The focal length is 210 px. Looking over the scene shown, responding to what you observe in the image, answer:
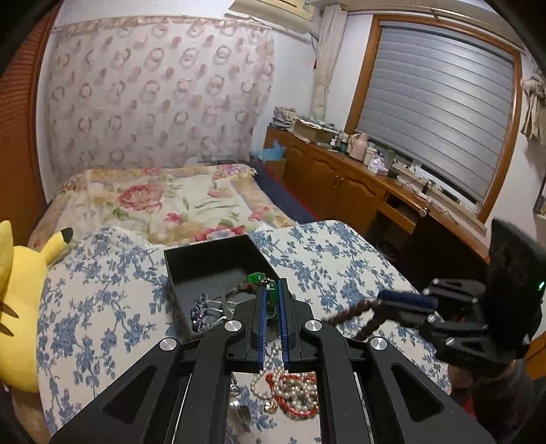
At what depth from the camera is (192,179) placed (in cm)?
118.6

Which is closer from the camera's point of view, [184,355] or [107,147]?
[184,355]

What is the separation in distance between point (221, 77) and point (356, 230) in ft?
5.956

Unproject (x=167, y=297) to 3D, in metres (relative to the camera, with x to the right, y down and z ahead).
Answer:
(-0.146, 0.091, 0.258)

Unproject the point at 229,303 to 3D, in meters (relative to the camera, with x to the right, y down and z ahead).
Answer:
(-0.057, 0.093, 0.259)

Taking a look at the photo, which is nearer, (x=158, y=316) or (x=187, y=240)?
(x=158, y=316)

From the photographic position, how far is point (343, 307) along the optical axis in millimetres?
315

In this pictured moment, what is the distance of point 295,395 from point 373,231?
4.825ft

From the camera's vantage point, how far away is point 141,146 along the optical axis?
5.100 feet

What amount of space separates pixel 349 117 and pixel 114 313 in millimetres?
2176

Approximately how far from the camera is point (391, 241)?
1.553m

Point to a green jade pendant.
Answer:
(272, 296)

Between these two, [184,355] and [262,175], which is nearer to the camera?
[184,355]

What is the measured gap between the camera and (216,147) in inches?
78.22

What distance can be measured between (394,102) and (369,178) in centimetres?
87.8

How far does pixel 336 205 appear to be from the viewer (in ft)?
5.191

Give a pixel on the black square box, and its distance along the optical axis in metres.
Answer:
[208, 261], 0.297 metres

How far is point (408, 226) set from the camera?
1.119 metres

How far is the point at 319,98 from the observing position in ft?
5.989
